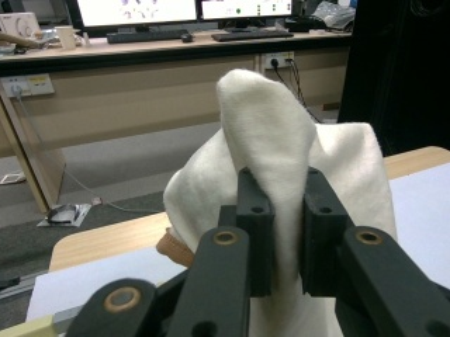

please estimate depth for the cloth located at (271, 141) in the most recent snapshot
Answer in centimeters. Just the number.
9
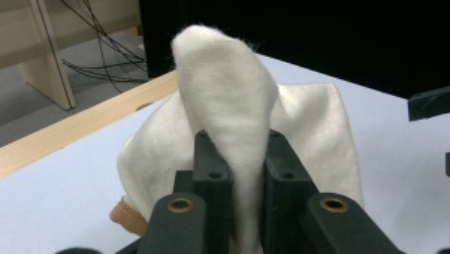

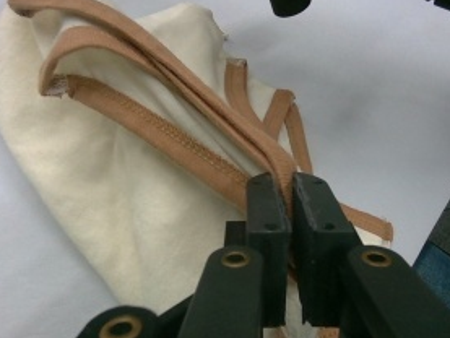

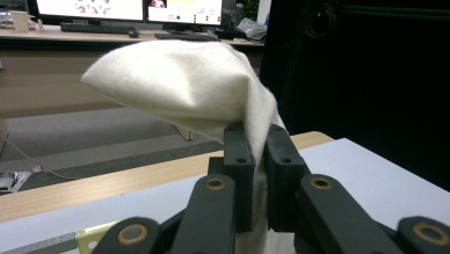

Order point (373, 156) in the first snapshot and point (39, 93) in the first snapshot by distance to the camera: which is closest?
point (373, 156) in the first snapshot
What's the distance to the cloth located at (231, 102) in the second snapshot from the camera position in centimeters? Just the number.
9
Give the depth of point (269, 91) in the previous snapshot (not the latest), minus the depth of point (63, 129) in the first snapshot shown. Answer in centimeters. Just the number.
-129
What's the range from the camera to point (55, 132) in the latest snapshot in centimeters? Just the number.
194
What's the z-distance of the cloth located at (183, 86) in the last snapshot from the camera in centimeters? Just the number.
11
